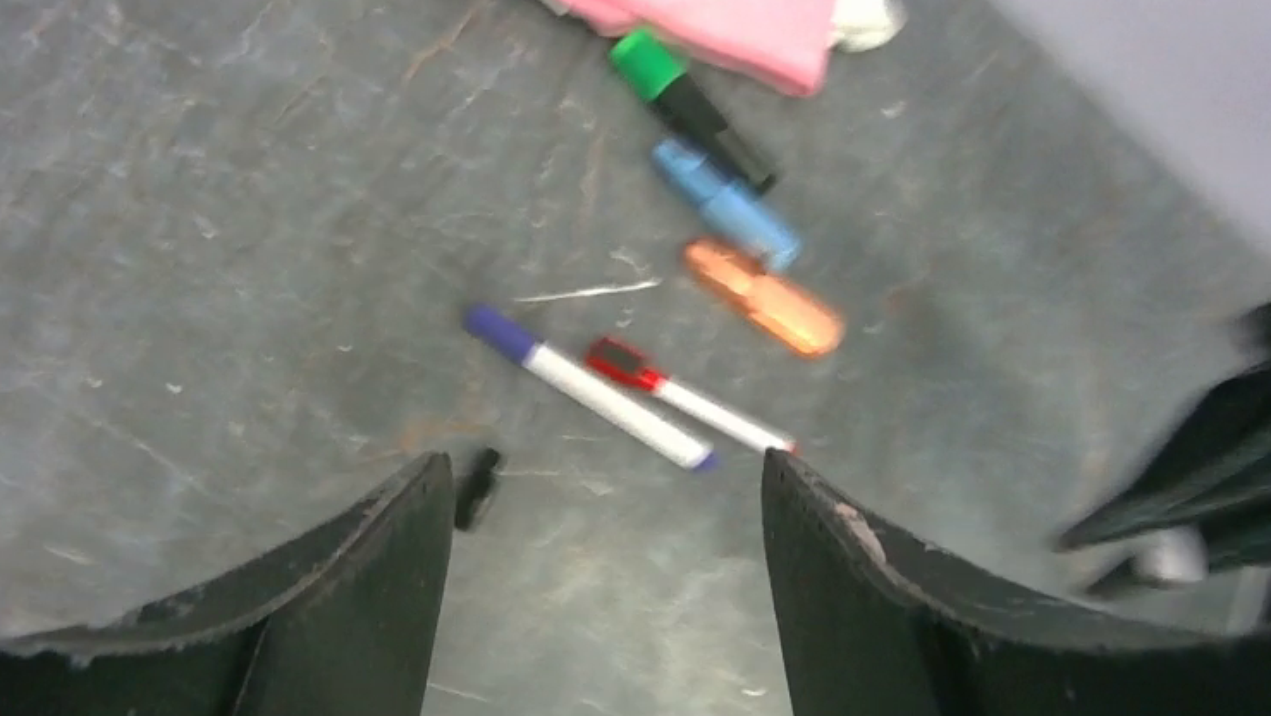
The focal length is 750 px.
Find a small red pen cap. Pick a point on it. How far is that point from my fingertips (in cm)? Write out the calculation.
Where the fingertips would meet: at (605, 462), depth ≈ 14.9 cm
Small red pen cap: at (611, 358), depth ≈ 32.5 cm
Ahead = object depth - fingertip depth = 32.5 - 14.9 = 17.6 cm
Right of the fingertips ≈ 0.0 cm
Down from the fingertips ≈ -2.3 cm
Straight-line distance = sqrt(ahead^2 + right^2 + down^2) = sqrt(17.6^2 + 0.0^2 + (-2.3)^2) = 17.7 cm
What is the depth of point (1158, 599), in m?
0.403
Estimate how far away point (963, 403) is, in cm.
39.6
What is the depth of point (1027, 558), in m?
0.382
